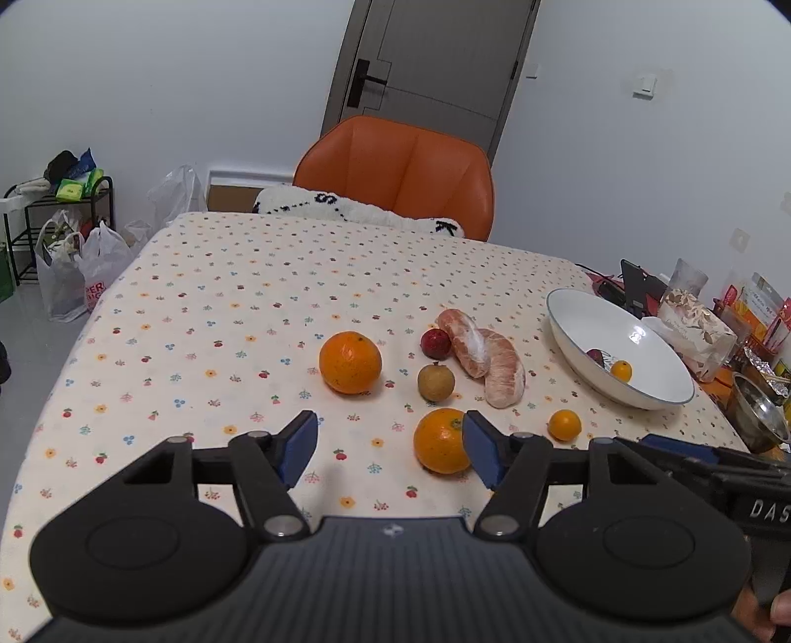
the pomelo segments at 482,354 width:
2.7 centimeters
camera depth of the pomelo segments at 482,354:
27.6 centimeters
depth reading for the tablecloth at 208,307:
28.4 centimeters
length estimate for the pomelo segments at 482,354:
6.3 centimeters
